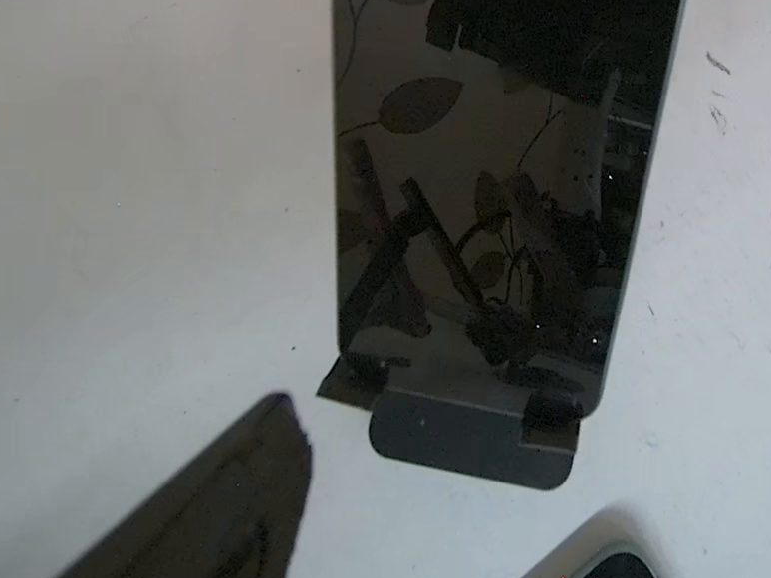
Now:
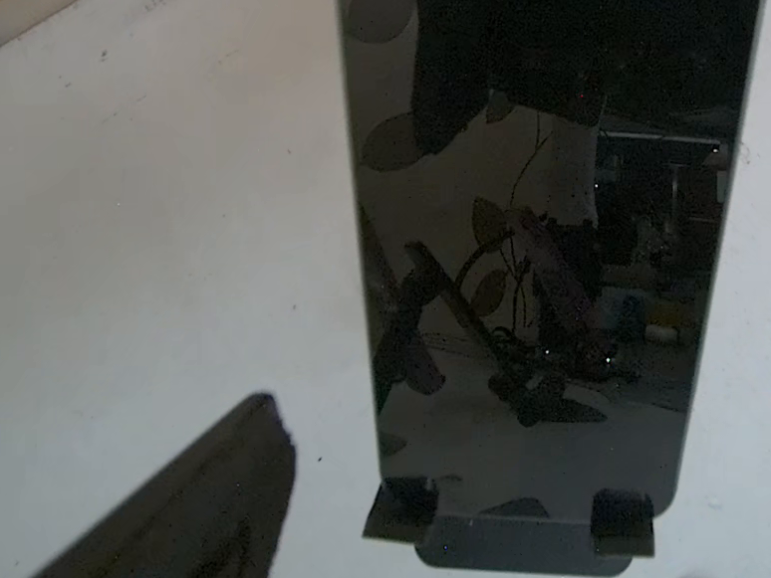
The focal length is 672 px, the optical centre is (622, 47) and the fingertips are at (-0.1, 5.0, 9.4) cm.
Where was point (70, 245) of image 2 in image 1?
[93, 132]
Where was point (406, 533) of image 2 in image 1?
[356, 398]
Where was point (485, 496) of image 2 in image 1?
[430, 379]
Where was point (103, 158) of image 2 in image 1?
[131, 57]
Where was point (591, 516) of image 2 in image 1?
[524, 411]
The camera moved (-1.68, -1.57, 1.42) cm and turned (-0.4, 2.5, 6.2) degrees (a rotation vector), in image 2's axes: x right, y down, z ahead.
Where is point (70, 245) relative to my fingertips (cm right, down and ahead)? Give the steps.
Same point in image 1: (93, 132)
Lens distortion: small, but non-square pixels can throw off triangulation
Depth ≈ 24.1 cm
Right of the camera ≈ -19.9 cm
Down from the camera ≈ 6.7 cm
Offset = (right, down, depth) − fingertips = (-19.9, 6.7, 24.1) − (-0.1, 5.0, 9.4) = (-19.8, 1.7, 14.7) cm
Between the fingers? no
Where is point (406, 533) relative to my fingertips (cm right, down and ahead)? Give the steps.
Same point in image 1: (356, 398)
Lens distortion: small
Without the rotation = (356, 398) rotated by (0.4, -2.5, -6.2) degrees = (363, 427)
Disparity in y = 427 − 533 = -106 px
Pixels from centre = 427 − 47 = 380 px
Depth = (focal length × move down − pixels from centre × move ahead) / disparity = (672 × (-1.57) − 380 × 1.42) / (-106) = (-1055.04 − 539.6) / (-106) = -1594.64 / (-106) = 15.0 cm
Right of the camera ≈ -4.9 cm
Down from the camera ≈ 10.2 cm
Offset = (right, down, depth) − fingertips = (-4.9, 10.2, 15.0) − (-0.1, 5.0, 9.4) = (-4.8, 5.2, 5.6) cm
Between the fingers? no
